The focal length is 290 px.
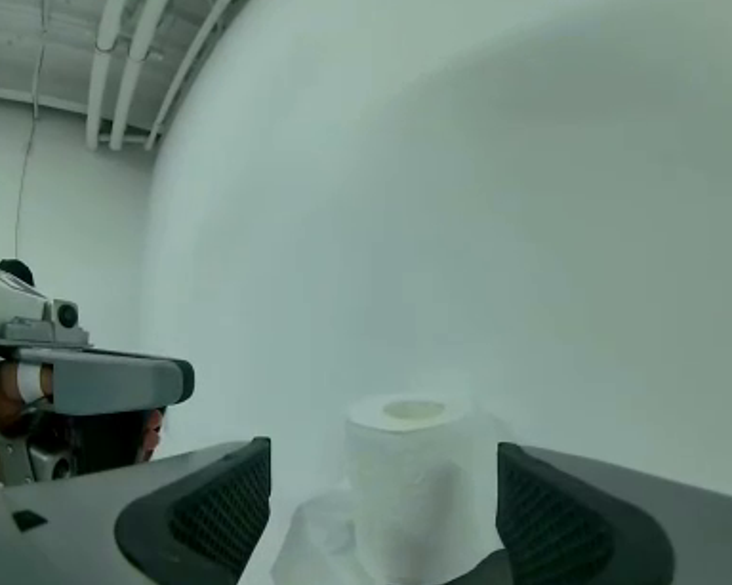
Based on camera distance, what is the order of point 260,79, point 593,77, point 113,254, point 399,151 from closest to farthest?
point 593,77, point 399,151, point 260,79, point 113,254

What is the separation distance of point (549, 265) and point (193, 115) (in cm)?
140.5

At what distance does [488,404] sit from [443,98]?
273 mm

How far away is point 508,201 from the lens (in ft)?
0.645

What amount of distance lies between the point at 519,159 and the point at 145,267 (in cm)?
185.2

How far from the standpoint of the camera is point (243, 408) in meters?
0.458

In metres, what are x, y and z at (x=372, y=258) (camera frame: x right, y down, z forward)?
(0.007, -0.034, 0.283)

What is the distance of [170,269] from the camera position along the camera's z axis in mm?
909

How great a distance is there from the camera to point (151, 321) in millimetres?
1171

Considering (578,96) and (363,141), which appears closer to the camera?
(578,96)

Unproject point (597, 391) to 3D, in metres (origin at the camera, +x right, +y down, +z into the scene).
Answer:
(0.146, 0.062, 0.146)

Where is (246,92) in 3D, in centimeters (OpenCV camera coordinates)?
(-29.1, -48.6, 59.4)

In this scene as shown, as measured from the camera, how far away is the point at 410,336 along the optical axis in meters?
0.244

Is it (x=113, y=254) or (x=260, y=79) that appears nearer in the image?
(x=260, y=79)

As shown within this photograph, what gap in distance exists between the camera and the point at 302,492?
33.3 centimetres

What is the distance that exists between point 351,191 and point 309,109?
19.5 cm

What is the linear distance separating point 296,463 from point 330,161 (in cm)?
39.7

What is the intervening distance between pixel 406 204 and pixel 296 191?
0.198 metres

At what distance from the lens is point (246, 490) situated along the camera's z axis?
71 mm

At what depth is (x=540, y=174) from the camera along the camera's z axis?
181 millimetres

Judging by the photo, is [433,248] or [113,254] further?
[113,254]

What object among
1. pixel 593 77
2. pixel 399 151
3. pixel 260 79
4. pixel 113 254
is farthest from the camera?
pixel 113 254

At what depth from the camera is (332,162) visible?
1.119ft
